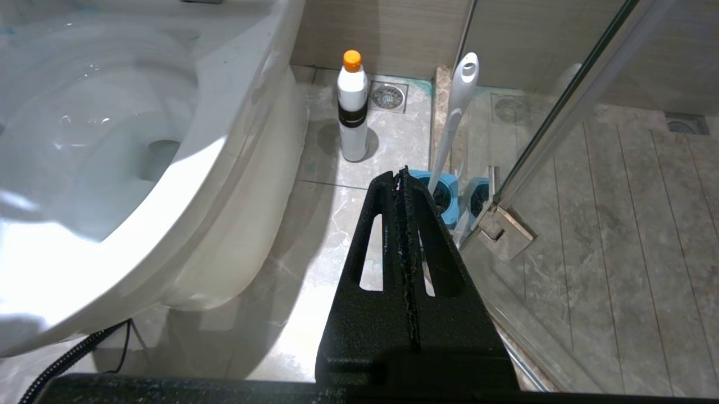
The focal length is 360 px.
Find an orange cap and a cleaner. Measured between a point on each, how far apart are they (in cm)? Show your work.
Orange cap: pixel (353, 58), depth ≈ 62.6 cm
Cleaner: pixel (353, 85), depth ≈ 64.9 cm
Gap across the image ≈ 3.9 cm
Depth gap = 64.9 - 62.6 = 2.3 cm
Straight-line distance = sqrt(gap across the image^2 + depth gap^2) = sqrt(3.9^2 + 2.3^2) = 4.5 cm
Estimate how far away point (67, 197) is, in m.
0.502
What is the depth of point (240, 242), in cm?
63.9
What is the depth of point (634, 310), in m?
0.343
